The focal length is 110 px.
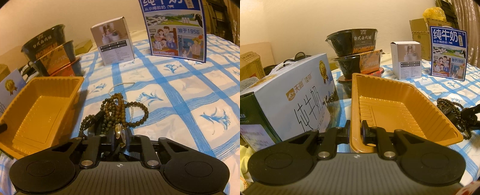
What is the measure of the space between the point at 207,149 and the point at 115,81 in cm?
30.3

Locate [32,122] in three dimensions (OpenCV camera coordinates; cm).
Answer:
(-27.2, 6.0, 26.7)

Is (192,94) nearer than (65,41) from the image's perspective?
Yes

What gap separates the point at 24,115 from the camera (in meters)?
0.271

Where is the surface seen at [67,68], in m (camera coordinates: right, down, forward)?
(-0.216, -0.143, 0.410)

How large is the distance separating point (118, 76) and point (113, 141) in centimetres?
30.3

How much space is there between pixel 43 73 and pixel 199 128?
53.4 cm

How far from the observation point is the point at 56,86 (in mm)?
340

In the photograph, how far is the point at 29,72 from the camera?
766mm

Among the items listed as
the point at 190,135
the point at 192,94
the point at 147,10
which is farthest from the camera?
the point at 147,10

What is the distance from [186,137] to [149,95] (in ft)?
0.442

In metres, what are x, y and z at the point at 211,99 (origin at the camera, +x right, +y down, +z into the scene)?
(0.201, -0.009, 0.184)

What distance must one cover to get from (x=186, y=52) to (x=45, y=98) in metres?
0.546

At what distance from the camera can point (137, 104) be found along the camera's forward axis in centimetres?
24.3

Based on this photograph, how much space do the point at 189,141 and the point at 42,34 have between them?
0.534 meters

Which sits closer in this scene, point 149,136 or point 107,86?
point 149,136

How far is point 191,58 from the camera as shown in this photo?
328 millimetres

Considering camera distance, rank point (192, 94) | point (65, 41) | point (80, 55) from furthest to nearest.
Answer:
point (80, 55) → point (65, 41) → point (192, 94)

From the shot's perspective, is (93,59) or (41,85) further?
(93,59)

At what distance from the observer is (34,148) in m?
0.207

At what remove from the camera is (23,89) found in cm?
27.2

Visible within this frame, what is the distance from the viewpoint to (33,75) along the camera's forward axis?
0.678 meters

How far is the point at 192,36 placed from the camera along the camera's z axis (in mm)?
272
